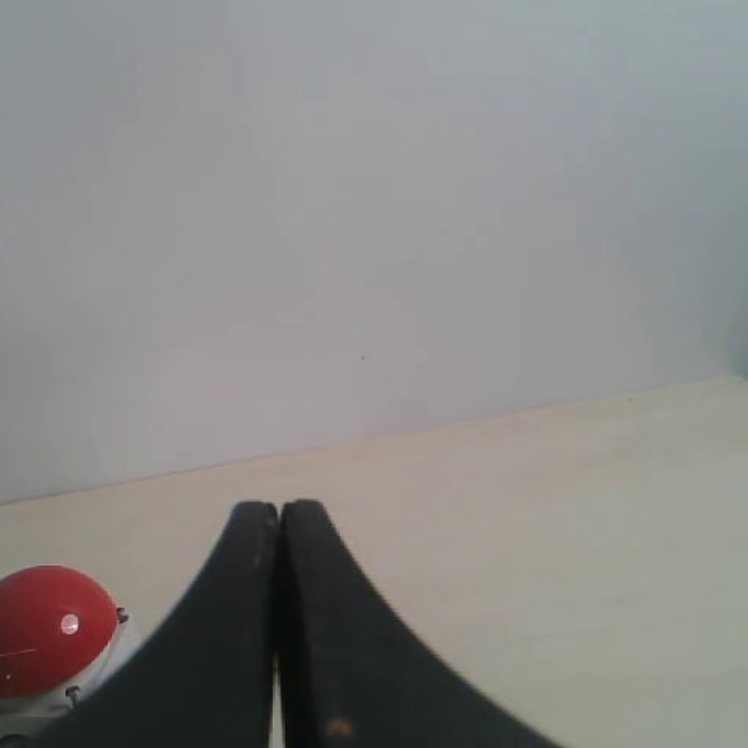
the red button near 31,631 vertical displacement from gripper boresight, wrist camera: Down 22.1 cm.
the red button near 31,631 forward offset from the jaw tips along the approach axis: 24.0 cm.
the red button near 31,631 horizontal side vs hand: Left.
